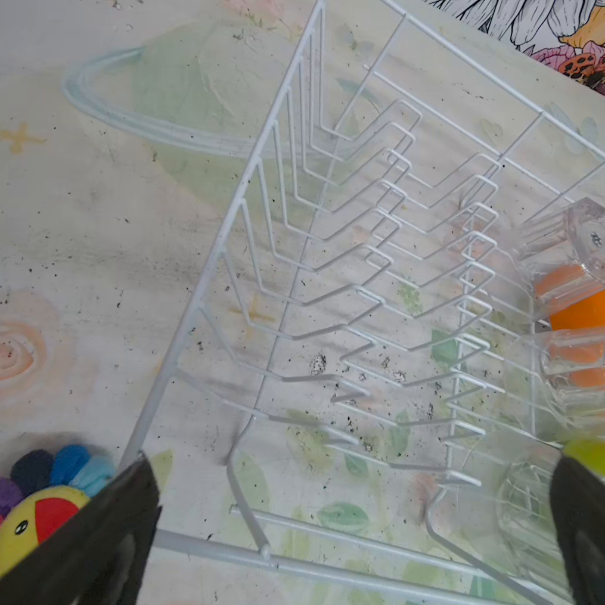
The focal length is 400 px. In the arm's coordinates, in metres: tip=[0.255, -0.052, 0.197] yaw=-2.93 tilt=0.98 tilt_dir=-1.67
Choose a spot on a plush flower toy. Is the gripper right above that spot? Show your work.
Plush flower toy: at (27, 503)
Going straight down, the gripper lands at: (230, 474)
Error right in the image ≈ -0.092 m
Error up in the image ≈ -0.011 m
Image right, in the arm's axes = (cos(yaw), sin(yaw)) = (cos(-2.93), sin(-2.93)) = (-0.978, -0.210)
Image up, in the arm's axes = (-sin(yaw), cos(yaw)) = (0.210, -0.978)
Move = error right · image right + error up · image up = -0.092 · (-0.978, -0.210) + (-0.011) · (0.210, -0.978) = (0.088, 0.030) m
New position = tip + move = (0.255, -0.052) + (0.088, 0.030) = (0.343, -0.022) m
Length of the move = √(0.088² + 0.030²) = 0.093 m
Lined up (within 0.02 m)? 0.093 ≥ 0.02, so no
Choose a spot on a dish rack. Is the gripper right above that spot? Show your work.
Dish rack: at (377, 340)
Going straight down, the gripper lands at: (230, 474)
Error right in the image ≈ 0.108 m
Error up in the image ≈ 0.090 m
Image right, in the arm's axes = (cos(yaw), sin(yaw)) = (cos(-2.93), sin(-2.93)) = (-0.978, -0.210)
Image up, in the arm's axes = (-sin(yaw), cos(yaw)) = (0.210, -0.978)
Move = error right · image right + error up · image up = 0.108 · (-0.978, -0.210) + 0.090 · (0.210, -0.978) = (-0.087, -0.111) m
New position = tip + move = (0.255, -0.052) + (-0.087, -0.111) = (0.168, -0.163) m
Length of the move = √((-0.087)² + (-0.111)²) = 0.141 m
Lined up (within 0.02 m)? 0.141 ≥ 0.02, so no
